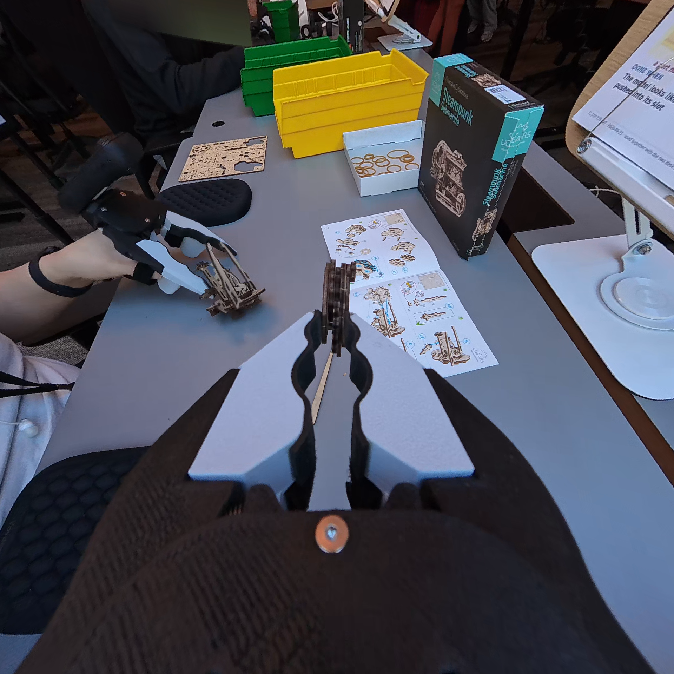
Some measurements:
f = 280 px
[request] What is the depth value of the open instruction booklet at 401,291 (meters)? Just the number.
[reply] 0.371
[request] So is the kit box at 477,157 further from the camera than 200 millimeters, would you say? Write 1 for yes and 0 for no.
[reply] 1
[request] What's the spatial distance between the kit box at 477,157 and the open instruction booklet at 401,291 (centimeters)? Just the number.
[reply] 16.7
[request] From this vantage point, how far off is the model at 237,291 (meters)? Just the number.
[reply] 0.352
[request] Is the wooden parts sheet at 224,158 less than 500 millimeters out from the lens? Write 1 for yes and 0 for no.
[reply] 0
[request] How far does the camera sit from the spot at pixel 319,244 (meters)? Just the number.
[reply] 0.444
